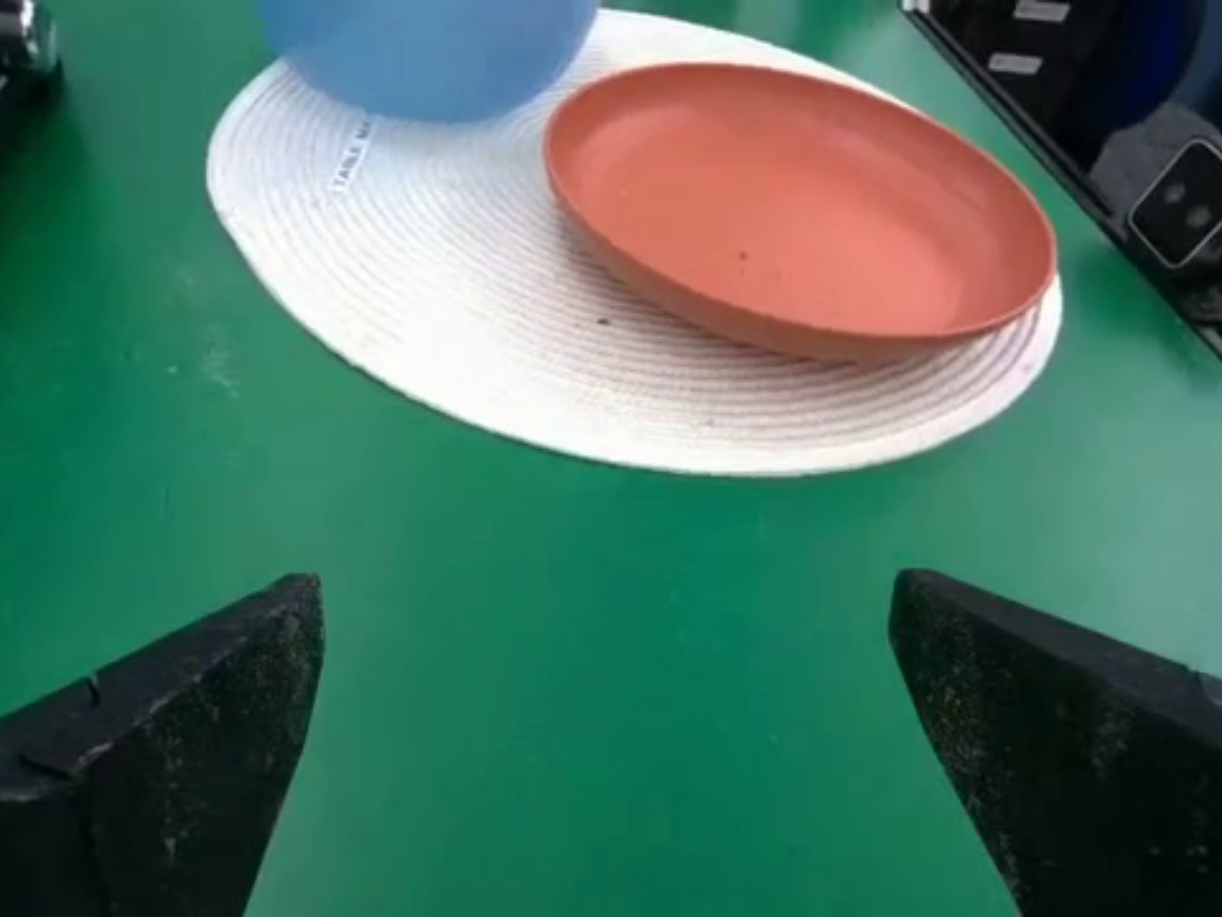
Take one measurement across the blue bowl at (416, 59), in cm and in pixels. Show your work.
Actual size ≈ 12.5 cm
Edge pixels: (291, 61), (568, 61)
Apparent size = 568 − 291 = 277 px
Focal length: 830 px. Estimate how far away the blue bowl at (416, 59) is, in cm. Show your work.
Distance from the camera = focal length × actual size / apparent size = 830 × 12.5 / 277 = 37.5 cm
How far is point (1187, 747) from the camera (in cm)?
6.3
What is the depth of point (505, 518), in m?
0.248
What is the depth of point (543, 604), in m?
0.230
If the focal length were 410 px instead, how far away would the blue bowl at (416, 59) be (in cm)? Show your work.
Distance from the camera = focal length × actual size / apparent size = 410 × 12.5 / 277 = 18.5 cm
